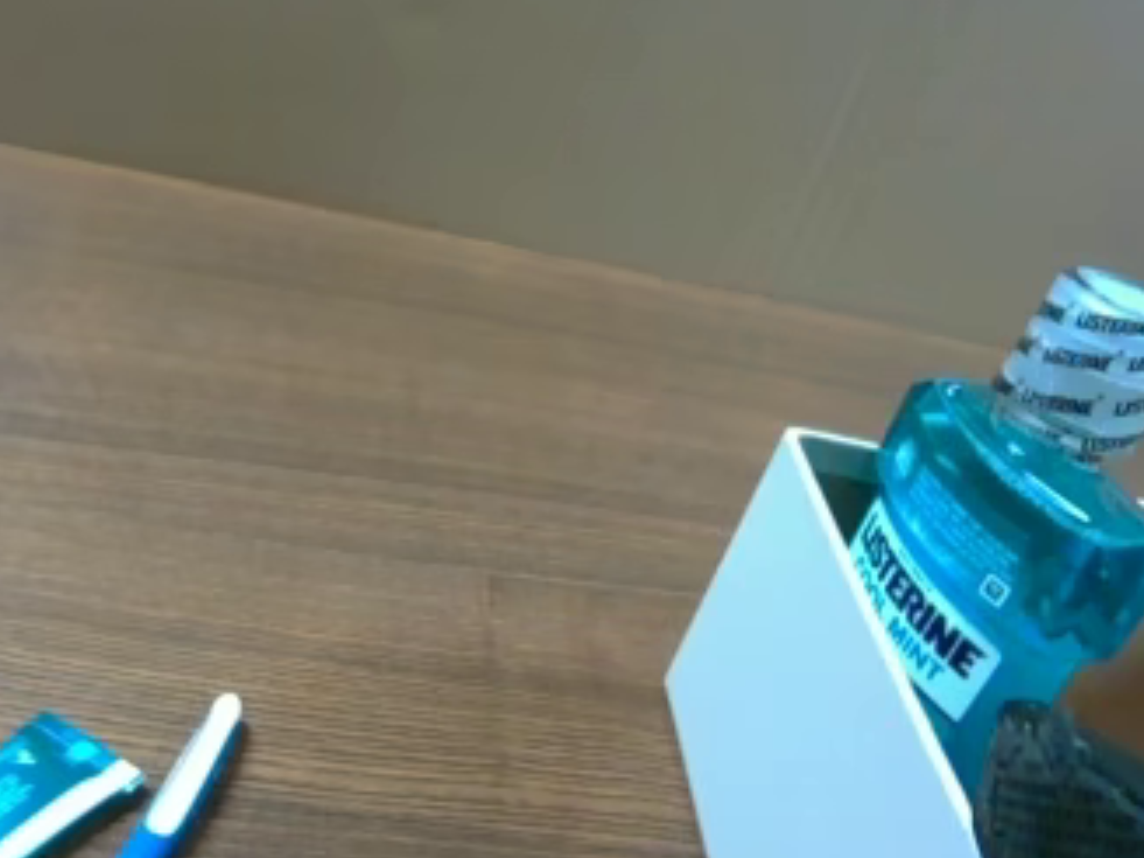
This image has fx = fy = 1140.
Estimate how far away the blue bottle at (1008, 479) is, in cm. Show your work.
Real span ≈ 7.0 cm
Endpoints: (919, 387), (1141, 615)
Span in the image = √((1141 - 919)² + (615 - 387)²) = 318 px
Depth = focal length × real span / span in the image = 1140 × 7.0 / 318 = 25.1 cm
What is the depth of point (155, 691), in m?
0.31
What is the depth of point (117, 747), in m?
0.29
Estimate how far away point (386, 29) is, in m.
0.56
